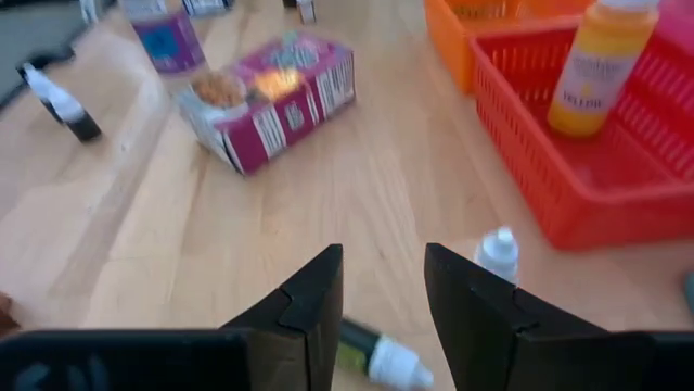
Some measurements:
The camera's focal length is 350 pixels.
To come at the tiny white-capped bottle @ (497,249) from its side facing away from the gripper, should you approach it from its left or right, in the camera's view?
right
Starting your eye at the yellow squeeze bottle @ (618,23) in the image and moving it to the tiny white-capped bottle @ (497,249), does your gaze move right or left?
left
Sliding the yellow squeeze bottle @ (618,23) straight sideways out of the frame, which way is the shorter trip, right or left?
right
